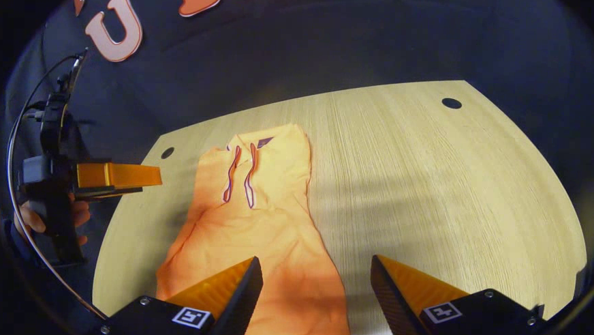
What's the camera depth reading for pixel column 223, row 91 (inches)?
approx. 23 inches
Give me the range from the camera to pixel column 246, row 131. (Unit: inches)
approx. 22 inches
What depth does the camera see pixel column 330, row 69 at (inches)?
approx. 20 inches
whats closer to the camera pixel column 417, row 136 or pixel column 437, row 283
pixel column 437, row 283
